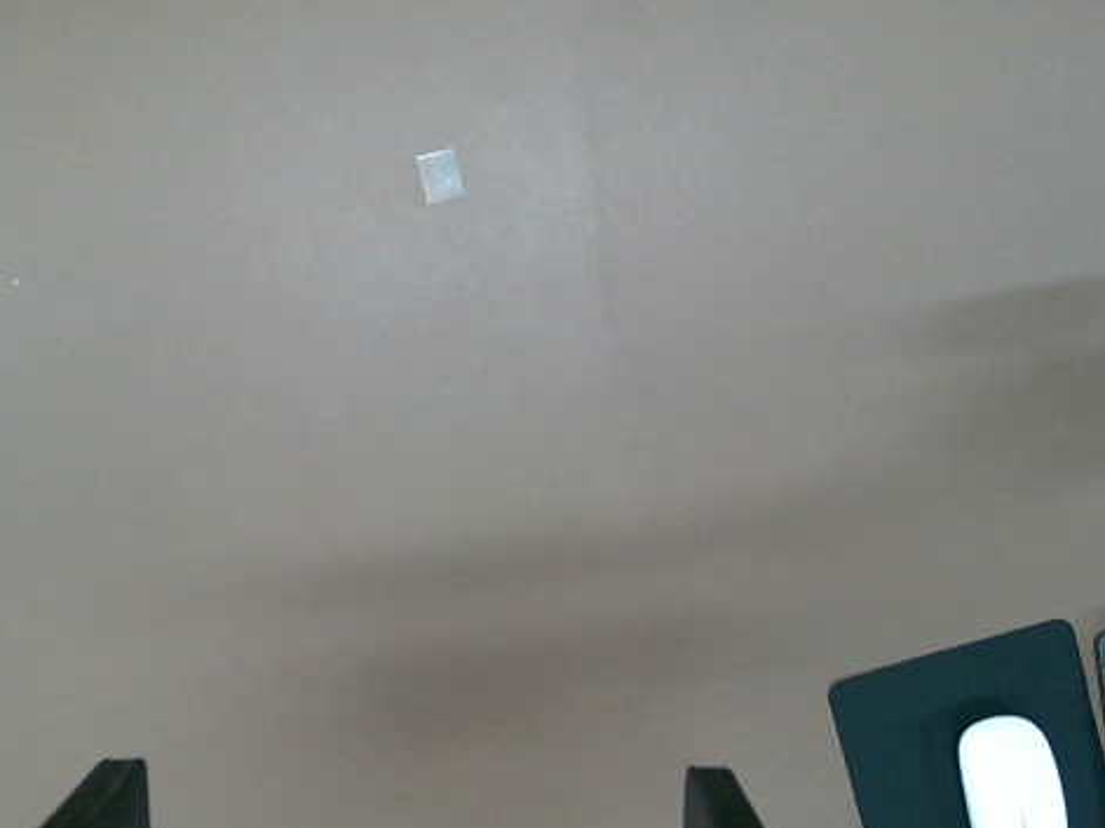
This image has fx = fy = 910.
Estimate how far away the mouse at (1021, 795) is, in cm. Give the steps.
True span ~ 6.0 cm
Endpoints: (966, 806), (1060, 788)
Apparent span = sqrt((1060 - 966)**2 + (806 - 788)**2) = 96 px
Distance from the camera = focal length * true span / apparent span = 910 * 6.0 / 96 = 56.9 cm
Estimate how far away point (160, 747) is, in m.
0.611
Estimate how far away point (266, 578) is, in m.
0.595
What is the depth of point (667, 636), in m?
0.591
